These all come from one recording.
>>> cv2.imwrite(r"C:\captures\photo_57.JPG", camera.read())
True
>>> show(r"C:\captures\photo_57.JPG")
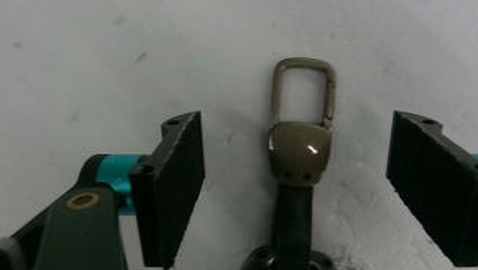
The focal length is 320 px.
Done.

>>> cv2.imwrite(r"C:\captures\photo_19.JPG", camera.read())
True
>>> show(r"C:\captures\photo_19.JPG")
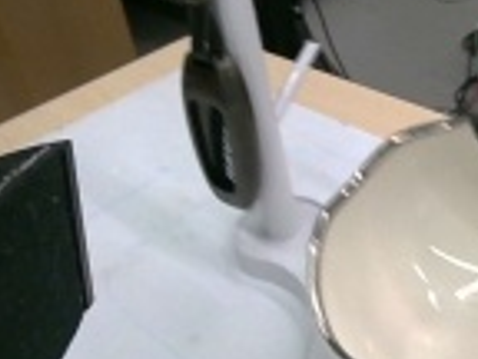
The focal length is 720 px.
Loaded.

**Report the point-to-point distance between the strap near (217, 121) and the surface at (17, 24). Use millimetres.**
Estimated: 1761 mm.

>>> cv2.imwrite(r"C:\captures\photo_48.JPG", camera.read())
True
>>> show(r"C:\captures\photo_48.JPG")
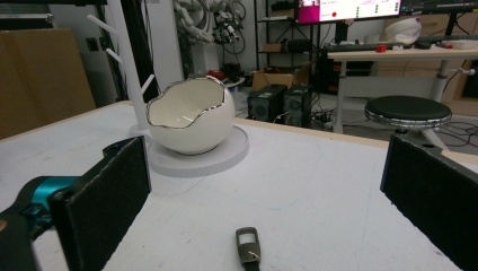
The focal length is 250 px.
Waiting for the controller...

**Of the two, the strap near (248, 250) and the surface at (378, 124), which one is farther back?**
I think the surface at (378, 124).

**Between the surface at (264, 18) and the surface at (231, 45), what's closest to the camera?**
Should be the surface at (264, 18).

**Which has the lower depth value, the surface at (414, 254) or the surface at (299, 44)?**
Should be the surface at (414, 254).

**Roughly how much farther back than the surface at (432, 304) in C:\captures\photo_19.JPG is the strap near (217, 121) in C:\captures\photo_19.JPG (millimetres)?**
51 mm, approximately.

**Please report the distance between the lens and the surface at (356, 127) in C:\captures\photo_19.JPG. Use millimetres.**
529 mm.

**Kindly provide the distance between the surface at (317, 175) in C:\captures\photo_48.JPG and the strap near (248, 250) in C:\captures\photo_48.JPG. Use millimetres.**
About 156 mm, straight-line.

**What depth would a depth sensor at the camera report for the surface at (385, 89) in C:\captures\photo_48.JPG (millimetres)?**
Depth: 1787 mm.

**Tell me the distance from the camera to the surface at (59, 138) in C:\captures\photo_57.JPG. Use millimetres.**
Looks like 119 mm.

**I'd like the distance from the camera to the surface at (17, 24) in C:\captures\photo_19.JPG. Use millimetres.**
The camera is 1991 mm from the surface at (17, 24) in C:\captures\photo_19.JPG.

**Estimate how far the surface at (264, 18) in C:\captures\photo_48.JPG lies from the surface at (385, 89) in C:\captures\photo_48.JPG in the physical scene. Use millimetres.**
Around 1928 mm.

